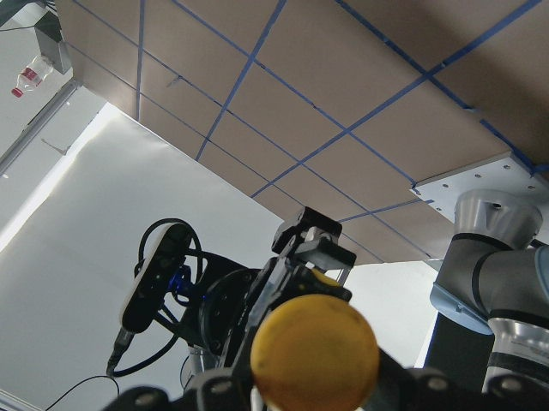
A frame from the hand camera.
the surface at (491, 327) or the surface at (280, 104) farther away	The surface at (280, 104)
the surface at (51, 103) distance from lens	128.3 centimeters
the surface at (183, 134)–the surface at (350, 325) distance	123.6 centimeters
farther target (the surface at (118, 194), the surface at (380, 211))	The surface at (118, 194)
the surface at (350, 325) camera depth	12.4 centimeters
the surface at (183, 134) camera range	128.6 centimeters
